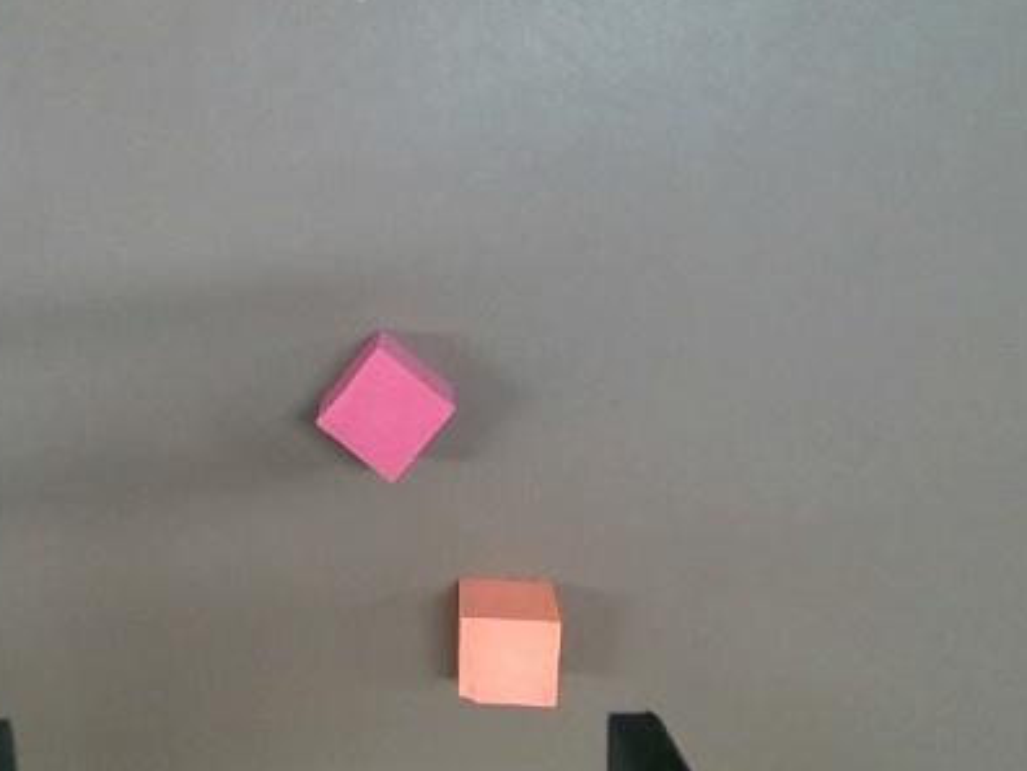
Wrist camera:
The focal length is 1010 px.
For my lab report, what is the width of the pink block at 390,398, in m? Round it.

That'd be about 0.06 meters.

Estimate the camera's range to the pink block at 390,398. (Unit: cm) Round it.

The pink block at 390,398 sits about 59 centimeters away.

